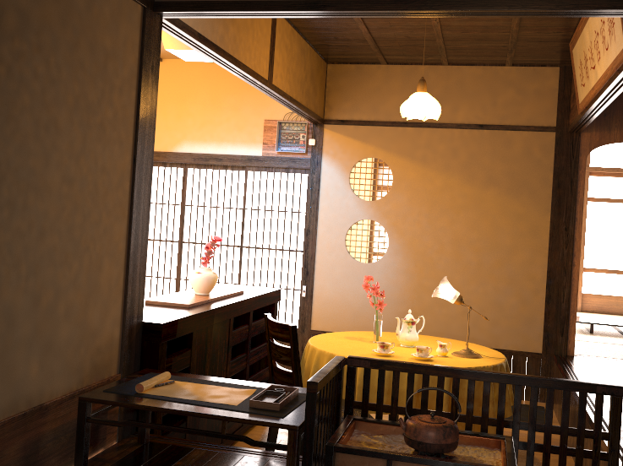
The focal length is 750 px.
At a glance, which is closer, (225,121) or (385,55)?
(385,55)

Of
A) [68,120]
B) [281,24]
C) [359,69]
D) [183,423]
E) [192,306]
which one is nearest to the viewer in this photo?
[68,120]

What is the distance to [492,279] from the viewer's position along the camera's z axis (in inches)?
273

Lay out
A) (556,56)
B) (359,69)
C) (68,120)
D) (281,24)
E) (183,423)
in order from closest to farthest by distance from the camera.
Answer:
(68,120) → (183,423) → (281,24) → (556,56) → (359,69)

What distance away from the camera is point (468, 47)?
631cm

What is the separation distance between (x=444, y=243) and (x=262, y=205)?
3032mm

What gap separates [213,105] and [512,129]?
115 inches

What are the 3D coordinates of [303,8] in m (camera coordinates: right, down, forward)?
(-0.04, -1.00, 3.31)

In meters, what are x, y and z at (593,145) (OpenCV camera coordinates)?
(2.52, -0.78, 6.72)

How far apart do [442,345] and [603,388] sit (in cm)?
184

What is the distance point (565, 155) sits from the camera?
6.77 meters

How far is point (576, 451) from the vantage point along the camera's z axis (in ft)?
9.97

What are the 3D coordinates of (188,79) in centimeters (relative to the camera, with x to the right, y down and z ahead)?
(-125, -157, 758)

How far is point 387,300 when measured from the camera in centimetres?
714

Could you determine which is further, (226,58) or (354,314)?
(354,314)

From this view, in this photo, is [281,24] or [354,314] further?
[354,314]

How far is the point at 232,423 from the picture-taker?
4.83 metres

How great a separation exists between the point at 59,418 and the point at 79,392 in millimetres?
160

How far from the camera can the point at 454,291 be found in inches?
366

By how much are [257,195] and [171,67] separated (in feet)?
7.57

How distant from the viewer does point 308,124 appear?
7294 millimetres

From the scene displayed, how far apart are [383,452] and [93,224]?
4.89ft

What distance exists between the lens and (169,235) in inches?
389
